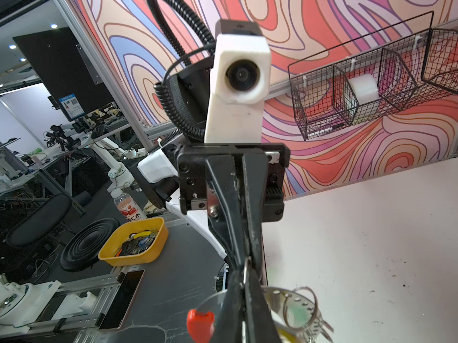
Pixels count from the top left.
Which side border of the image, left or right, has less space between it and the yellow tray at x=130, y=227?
Left.
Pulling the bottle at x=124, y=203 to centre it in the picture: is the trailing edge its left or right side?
Left.
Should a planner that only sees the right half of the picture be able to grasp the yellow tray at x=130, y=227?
No.
